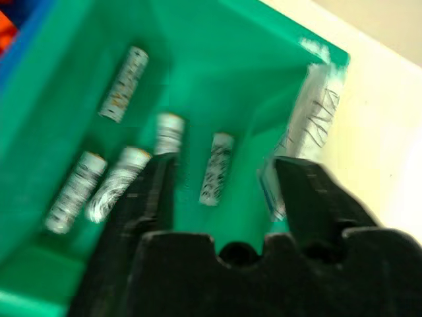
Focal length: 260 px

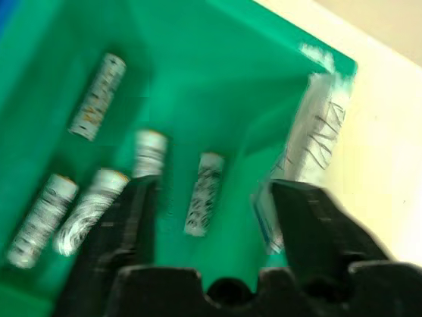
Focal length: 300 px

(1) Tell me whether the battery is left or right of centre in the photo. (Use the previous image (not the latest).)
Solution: Left
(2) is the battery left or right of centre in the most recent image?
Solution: Left
